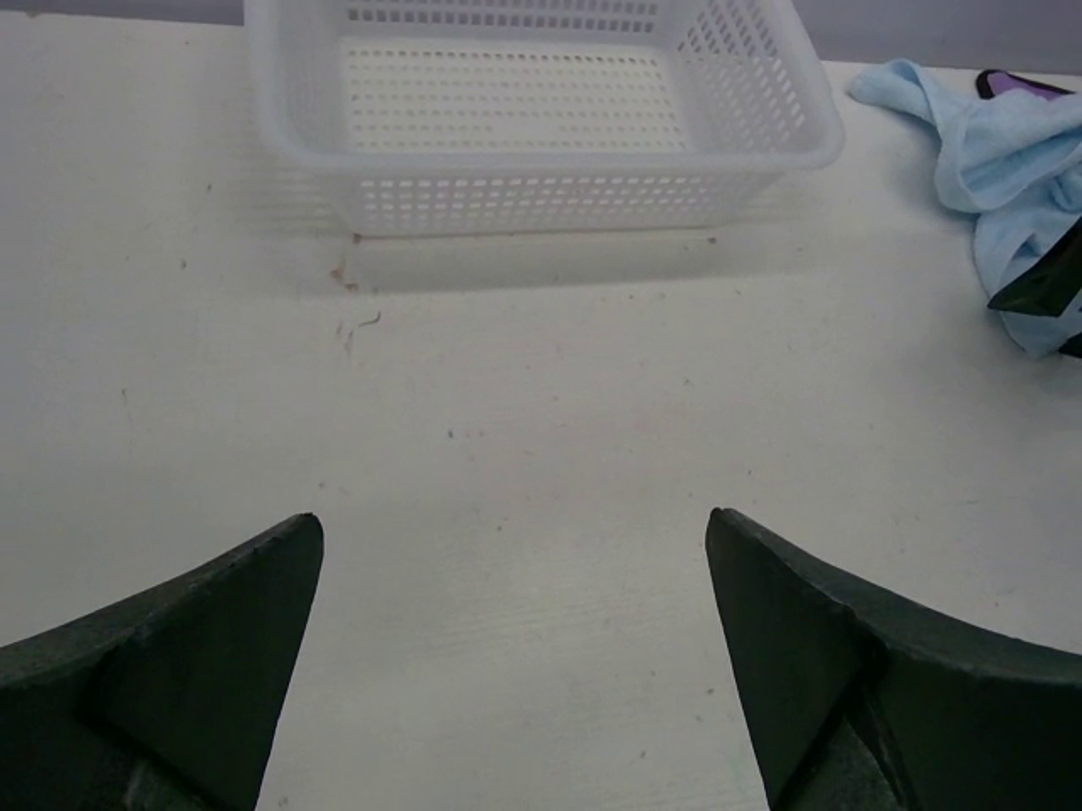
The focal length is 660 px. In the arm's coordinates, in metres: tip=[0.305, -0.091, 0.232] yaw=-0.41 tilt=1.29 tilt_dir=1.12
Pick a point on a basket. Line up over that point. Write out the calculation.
Basket: pixel (442, 117)
Going straight down, the gripper lands at: (466, 635)
Error right in the image ~ -0.037 m
Error up in the image ~ 0.366 m
Image right, in the arm's axes = (cos(yaw), sin(yaw)) = (cos(-0.41), sin(-0.41)) = (0.917, -0.399)
Image up, in the arm's axes = (-sin(yaw), cos(yaw)) = (0.399, 0.917)
Move = error right * image right + error up * image up = -0.037 * (0.917, -0.399) + 0.366 * (0.399, 0.917) = (0.112, 0.350) m
Target = tip + move = (0.305, -0.091) + (0.112, 0.350) = (0.417, 0.259) m
Length of the move = sqrt(0.112**2 + 0.350**2) = 0.367 m
Lined up before the move (within 0.02 m)? 0.367 >= 0.02, so no
